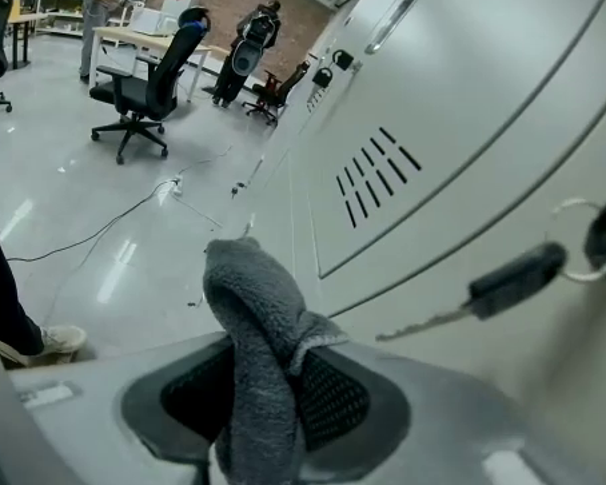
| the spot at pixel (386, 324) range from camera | 10.2 cm |
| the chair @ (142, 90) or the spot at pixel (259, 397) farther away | the chair @ (142, 90) |
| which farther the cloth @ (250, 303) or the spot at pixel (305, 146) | the spot at pixel (305, 146) |
